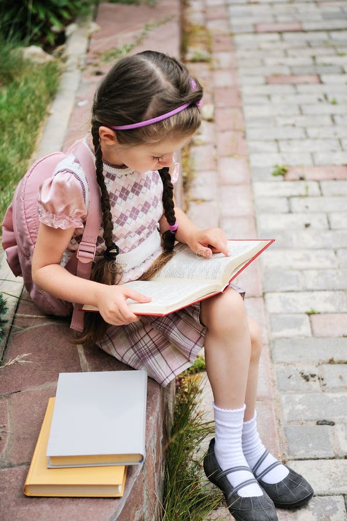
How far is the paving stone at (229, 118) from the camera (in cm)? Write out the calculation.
Edge pixels: (214, 119), (243, 119)
Actual size ≈ 20.4 cm
Size in the image = 243 − 214 = 29 px
Focal length ≈ 600 px
Depth = focal length × actual size / size in the image = 600 × 20.4 / 29 = 422.1 cm
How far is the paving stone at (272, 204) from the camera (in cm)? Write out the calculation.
Edge pixels: (255, 205), (288, 205)
Actual size ≈ 19.2 cm
Size in the image = 288 − 255 = 33 px
Depth = focal length × actual size / size in the image = 600 × 19.2 / 33 = 349.1 cm
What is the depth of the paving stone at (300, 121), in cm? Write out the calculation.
Edge pixels: (275, 120), (332, 120)
Actual size ≈ 39.5 cm
Size in the image = 332 − 275 = 57 px
Depth = focal length × actual size / size in the image = 600 × 39.5 / 57 = 415.8 cm
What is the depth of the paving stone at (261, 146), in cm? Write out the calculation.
Edge pixels: (248, 146), (277, 147)
Actual size ≈ 19.4 cm
Size in the image = √((277 − 248)² + (147 − 146)²) = 29 px
Depth = focal length × actual size / size in the image = 600 × 19.4 / 29 = 401.4 cm
